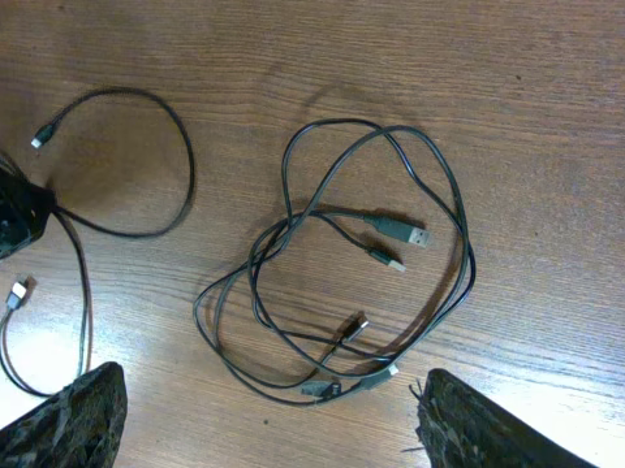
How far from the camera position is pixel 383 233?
33.1 centimetres

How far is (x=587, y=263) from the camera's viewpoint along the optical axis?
316mm

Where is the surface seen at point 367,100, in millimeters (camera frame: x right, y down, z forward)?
(41, -101, 323)

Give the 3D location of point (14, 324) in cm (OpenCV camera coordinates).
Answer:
(-30.6, 9.3, 40.8)

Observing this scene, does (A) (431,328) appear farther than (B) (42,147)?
No

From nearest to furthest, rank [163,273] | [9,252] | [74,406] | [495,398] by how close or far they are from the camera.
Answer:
1. [74,406]
2. [9,252]
3. [495,398]
4. [163,273]

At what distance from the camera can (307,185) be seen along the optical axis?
339 mm

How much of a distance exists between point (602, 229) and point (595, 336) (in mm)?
79

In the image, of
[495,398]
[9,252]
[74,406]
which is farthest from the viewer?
[495,398]

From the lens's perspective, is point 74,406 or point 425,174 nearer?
point 74,406

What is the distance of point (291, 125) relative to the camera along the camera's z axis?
1.096 feet

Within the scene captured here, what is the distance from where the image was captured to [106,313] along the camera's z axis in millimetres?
388

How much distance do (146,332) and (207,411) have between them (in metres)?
0.093

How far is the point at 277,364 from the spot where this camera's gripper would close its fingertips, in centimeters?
28.5

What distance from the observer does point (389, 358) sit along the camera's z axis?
34.8cm

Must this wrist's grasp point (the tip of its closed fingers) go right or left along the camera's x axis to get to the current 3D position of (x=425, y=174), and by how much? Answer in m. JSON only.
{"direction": "right", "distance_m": 0.092}

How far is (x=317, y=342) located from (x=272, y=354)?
0.041 m

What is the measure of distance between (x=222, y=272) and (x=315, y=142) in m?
0.136

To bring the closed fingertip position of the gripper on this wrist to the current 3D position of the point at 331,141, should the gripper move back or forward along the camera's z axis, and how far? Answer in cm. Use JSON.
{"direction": "forward", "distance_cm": 23.7}

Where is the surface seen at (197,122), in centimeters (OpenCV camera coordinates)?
(-9.7, -9.3, 34.6)

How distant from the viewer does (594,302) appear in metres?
0.320

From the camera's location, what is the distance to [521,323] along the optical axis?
12.98 inches

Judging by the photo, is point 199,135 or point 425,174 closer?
point 425,174

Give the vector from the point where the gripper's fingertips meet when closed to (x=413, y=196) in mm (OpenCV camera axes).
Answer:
(84, -63, 234)

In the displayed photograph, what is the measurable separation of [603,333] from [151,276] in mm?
362

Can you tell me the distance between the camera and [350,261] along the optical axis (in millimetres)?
343

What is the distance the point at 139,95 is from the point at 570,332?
1.276 feet
